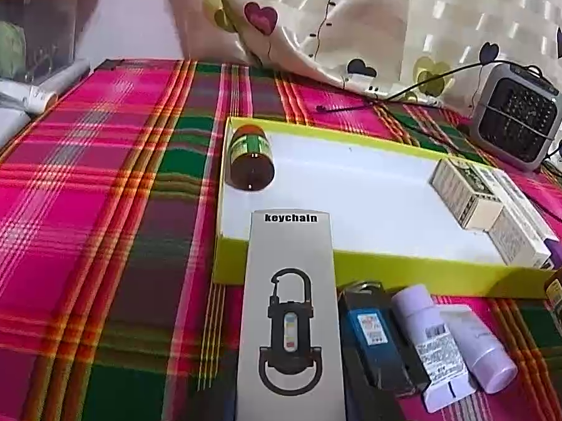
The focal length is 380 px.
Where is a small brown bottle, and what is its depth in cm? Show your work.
Position in the image: (251, 154)
Edge pixels: (228, 157), (273, 157)
Span in the image = 273 - 228 = 45 px
Physical span ~ 3.2 cm
Distance = focal length * physical span / span in the image = 380 * 3.2 / 45 = 27.0 cm
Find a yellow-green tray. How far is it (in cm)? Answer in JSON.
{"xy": [357, 261], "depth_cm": 20.5}
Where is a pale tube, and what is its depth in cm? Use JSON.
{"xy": [482, 351], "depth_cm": 18.8}
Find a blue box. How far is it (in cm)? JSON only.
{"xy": [373, 339], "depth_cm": 15.9}
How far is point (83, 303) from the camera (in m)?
0.183
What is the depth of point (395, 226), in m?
0.283
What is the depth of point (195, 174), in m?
0.285
